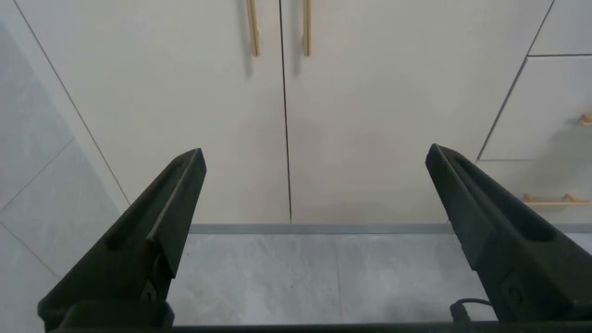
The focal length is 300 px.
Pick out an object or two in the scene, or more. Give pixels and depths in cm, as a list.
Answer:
- double cabinet doors (277, 110): 54.3 cm
- grey floor (314, 272): 76.7 cm

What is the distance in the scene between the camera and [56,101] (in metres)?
0.53

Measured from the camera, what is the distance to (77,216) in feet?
1.96

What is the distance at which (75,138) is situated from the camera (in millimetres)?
586

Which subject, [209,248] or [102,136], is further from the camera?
[209,248]

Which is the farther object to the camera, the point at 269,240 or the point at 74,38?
the point at 269,240

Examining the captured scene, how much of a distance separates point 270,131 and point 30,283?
49.2 cm

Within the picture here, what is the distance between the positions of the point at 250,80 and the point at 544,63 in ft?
1.62

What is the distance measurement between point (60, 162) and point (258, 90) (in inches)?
15.84

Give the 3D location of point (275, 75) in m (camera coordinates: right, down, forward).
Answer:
(-0.030, -0.166, 0.498)

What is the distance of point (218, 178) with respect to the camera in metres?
0.65

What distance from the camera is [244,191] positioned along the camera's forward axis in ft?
2.24

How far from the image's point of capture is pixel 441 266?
760 millimetres

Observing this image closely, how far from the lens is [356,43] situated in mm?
461

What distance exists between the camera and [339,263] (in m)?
0.78

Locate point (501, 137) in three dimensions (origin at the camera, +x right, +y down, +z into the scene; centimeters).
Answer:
(41.7, -7.4, 58.0)

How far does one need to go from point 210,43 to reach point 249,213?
0.40 m

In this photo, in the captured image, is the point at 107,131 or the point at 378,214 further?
the point at 378,214
